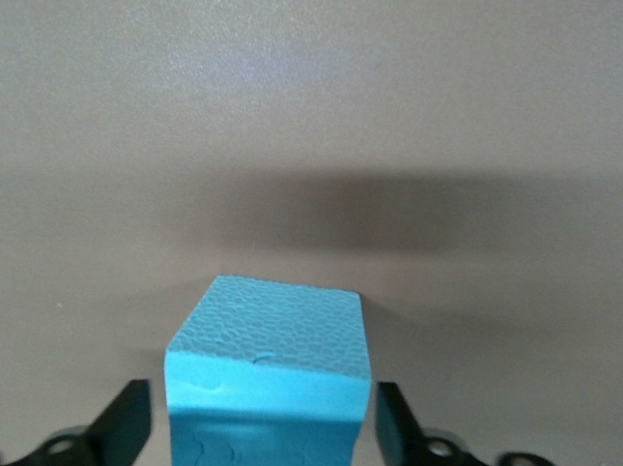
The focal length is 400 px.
Tell me how far the end effector's fingertips are from the carried blue block at <265, 395>. Measure in cm. Roughly is fine.
That's about 5 cm.
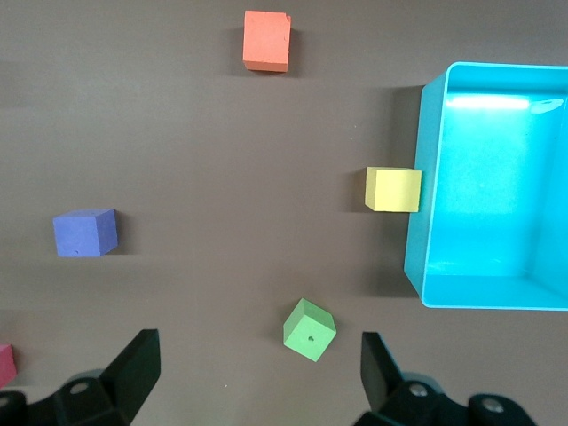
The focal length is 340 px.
Tell me how far the end effector's fingertips are from the green cube. Measure in cm. Roughly is fine.
That's about 39 cm.
